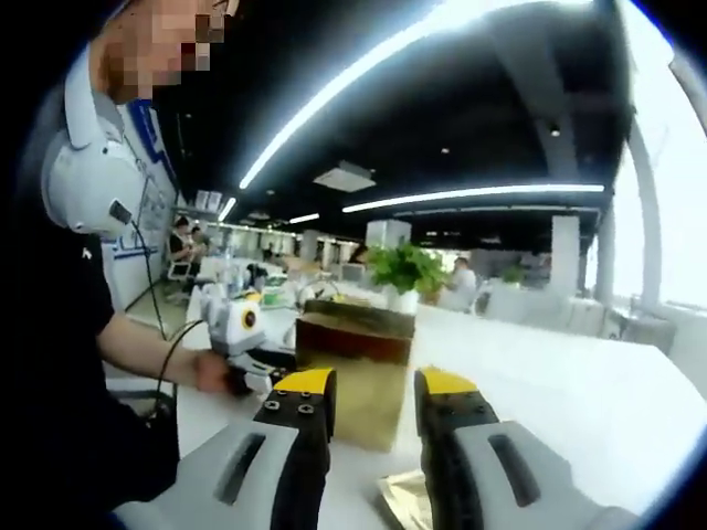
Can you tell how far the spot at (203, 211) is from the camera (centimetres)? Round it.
436
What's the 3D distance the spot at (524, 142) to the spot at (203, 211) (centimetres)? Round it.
637
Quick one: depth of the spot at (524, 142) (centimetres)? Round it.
243
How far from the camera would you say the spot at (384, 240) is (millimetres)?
5986
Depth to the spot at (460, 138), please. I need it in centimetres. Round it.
277
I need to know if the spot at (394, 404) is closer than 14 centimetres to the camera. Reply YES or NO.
NO
